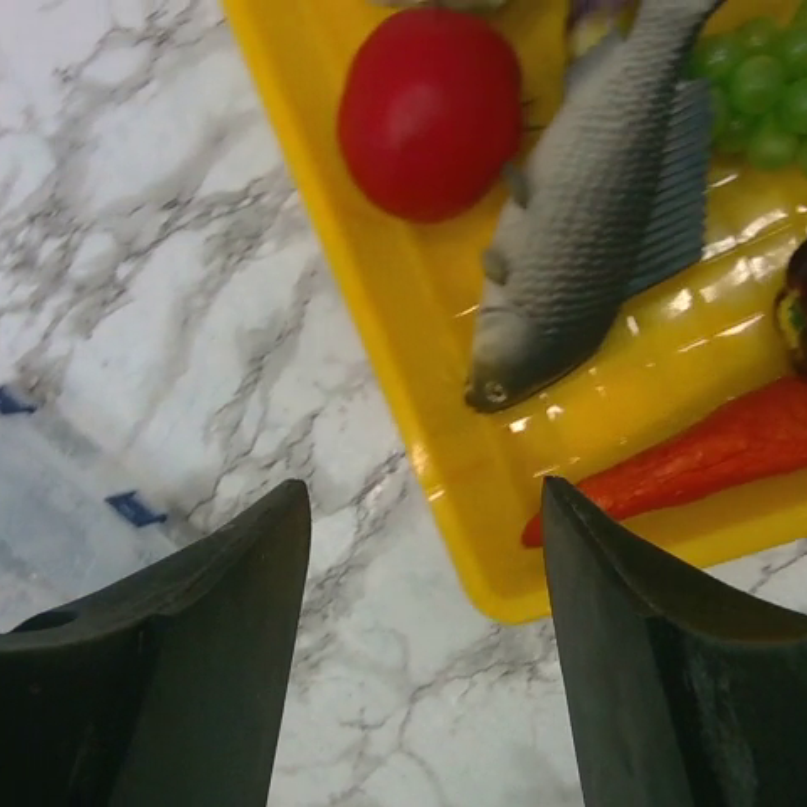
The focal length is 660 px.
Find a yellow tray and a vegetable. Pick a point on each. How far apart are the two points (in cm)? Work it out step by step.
Yellow tray: at (693, 343), depth ~ 28.1 cm
Vegetable: at (791, 424), depth ~ 23.8 cm
Offset in the image plane ~ 3.9 cm
Depth offset = 28.1 - 23.8 = 4.3 cm
Straight-line distance = sqrt(offset in the image plane**2 + depth offset**2) = sqrt(3.9**2 + 4.3**2) = 5.8 cm
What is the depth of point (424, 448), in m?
0.266
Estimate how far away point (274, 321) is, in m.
0.360
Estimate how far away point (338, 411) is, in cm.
35.1
